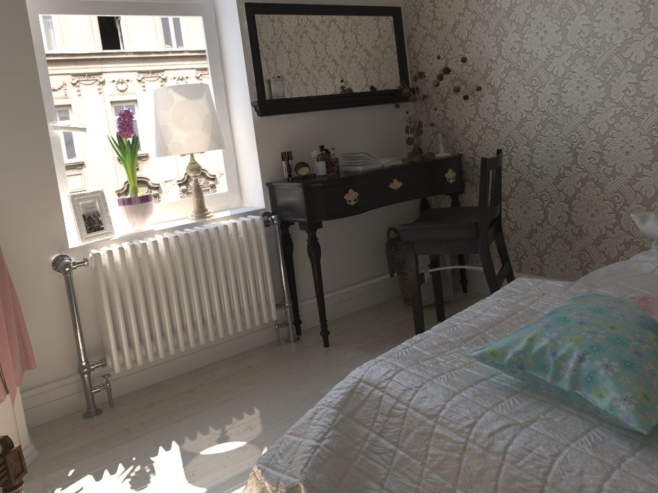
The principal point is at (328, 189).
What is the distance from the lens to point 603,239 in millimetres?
2651

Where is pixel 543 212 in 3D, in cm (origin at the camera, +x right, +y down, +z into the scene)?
(110, 12, 289)

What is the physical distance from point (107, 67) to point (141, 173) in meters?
0.53

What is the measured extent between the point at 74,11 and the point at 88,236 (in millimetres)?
1048

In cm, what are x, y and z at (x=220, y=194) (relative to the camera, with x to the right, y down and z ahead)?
(-59, 3, 305)

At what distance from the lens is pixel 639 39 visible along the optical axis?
2377 millimetres

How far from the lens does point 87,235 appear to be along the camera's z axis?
2470 millimetres

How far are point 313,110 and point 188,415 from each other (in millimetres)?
1632

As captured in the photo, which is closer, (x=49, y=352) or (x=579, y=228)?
(x=49, y=352)

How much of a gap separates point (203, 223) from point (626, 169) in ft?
6.42

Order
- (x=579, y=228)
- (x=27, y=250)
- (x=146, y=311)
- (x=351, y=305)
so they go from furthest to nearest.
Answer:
(x=351, y=305) → (x=579, y=228) → (x=146, y=311) → (x=27, y=250)

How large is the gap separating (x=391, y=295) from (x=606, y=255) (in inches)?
49.0

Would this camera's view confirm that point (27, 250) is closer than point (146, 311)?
Yes

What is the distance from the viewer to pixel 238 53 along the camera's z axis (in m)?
2.90

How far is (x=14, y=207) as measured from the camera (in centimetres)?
228

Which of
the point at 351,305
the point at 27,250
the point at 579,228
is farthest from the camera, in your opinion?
the point at 351,305

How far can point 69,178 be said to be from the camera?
8.64 ft

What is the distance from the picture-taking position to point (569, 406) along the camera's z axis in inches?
39.8

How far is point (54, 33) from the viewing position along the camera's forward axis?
259 cm

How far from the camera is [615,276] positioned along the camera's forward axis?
1776 mm

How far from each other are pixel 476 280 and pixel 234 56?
186 cm

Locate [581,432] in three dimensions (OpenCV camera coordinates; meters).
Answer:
(0.42, 0.40, 0.93)
